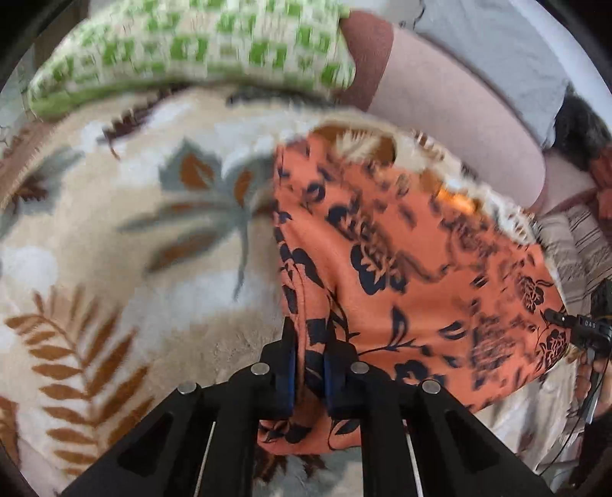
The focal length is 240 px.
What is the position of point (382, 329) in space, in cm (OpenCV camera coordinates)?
(4.9, 4.3, 14.0)

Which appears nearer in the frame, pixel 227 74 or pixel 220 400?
pixel 220 400

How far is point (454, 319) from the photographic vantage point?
6.46 inches

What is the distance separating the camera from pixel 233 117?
8.38 inches

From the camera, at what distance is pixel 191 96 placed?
0.675 ft

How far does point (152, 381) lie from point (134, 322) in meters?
0.04

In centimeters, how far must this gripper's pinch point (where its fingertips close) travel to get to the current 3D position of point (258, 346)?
3.4

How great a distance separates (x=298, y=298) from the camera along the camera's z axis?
11.2 cm

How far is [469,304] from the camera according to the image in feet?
0.58

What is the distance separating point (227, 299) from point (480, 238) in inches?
11.28

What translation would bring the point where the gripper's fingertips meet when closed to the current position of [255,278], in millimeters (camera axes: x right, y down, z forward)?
(-33, -24, 26)

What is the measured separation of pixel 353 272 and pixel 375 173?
0.12 meters

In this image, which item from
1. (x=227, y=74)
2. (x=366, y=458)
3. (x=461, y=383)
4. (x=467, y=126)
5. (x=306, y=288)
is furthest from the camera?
(x=467, y=126)

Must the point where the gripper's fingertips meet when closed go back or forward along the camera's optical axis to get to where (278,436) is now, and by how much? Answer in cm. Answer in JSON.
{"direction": "back", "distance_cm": 3.7}

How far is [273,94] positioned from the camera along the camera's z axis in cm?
24.7

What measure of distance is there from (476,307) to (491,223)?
0.597 feet

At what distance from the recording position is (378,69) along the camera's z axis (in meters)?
0.29

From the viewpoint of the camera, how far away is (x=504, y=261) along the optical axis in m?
0.23

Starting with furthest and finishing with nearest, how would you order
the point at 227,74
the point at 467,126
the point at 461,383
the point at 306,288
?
the point at 467,126 > the point at 227,74 > the point at 461,383 > the point at 306,288

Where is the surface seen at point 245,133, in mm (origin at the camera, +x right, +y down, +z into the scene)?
(-61, -133, 210)

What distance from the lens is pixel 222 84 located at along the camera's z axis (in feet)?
0.73

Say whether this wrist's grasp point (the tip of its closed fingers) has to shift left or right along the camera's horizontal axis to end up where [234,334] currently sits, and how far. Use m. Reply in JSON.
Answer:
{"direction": "left", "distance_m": 0.043}

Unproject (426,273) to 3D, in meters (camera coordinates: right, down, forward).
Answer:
(0.100, 0.009, 0.174)

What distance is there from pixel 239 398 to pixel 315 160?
17.6cm

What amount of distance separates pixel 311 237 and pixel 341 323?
0.175ft

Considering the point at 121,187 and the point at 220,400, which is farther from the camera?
the point at 121,187
